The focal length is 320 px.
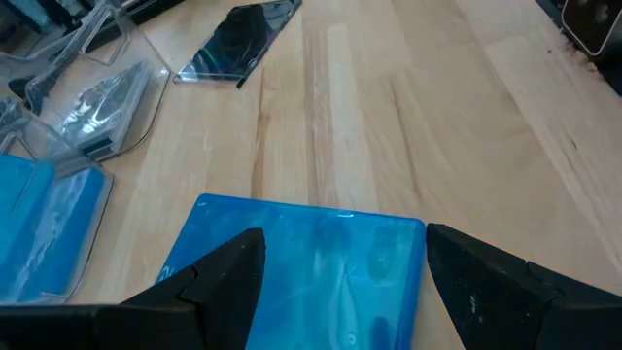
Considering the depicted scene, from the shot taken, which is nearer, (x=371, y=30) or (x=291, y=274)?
(x=291, y=274)

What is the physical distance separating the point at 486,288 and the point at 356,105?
19.0 centimetres

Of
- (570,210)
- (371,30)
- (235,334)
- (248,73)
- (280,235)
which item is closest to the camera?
(235,334)

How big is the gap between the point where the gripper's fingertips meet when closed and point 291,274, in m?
0.082

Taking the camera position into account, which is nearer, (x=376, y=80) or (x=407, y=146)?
(x=407, y=146)

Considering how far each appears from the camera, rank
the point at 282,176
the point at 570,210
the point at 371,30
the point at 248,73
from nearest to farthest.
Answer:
the point at 570,210
the point at 282,176
the point at 371,30
the point at 248,73

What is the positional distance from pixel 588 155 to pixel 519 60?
8.0 centimetres

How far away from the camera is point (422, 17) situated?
0.268 meters

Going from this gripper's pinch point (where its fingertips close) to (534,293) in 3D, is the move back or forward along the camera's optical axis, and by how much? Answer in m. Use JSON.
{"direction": "back", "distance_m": 0.050}

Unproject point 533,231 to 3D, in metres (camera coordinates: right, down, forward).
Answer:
(0.107, 0.026, 0.152)

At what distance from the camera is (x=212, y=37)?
422 millimetres

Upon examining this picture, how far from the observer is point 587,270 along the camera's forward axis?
0.137 metres

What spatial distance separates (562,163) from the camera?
0.163 metres

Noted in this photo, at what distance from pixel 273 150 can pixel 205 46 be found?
0.816 ft

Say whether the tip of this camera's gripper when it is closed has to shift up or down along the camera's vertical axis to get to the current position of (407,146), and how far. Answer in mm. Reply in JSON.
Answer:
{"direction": "up", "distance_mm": 40}

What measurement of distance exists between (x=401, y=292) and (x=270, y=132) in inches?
6.72

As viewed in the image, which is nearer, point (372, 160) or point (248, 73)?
point (372, 160)

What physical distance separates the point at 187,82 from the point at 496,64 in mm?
331

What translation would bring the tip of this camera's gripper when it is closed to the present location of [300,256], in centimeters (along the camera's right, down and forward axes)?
(-1.8, 2.6, 7.4)

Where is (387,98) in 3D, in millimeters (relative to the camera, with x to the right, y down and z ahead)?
(55, -60, 235)

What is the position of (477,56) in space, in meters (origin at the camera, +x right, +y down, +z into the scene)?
(0.116, -0.086, 0.221)

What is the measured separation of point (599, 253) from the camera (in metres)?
0.138

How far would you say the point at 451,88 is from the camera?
0.215m

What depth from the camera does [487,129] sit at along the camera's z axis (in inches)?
7.45

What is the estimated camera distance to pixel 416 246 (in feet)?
0.525

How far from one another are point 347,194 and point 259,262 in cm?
11.6

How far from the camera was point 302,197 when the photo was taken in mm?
219
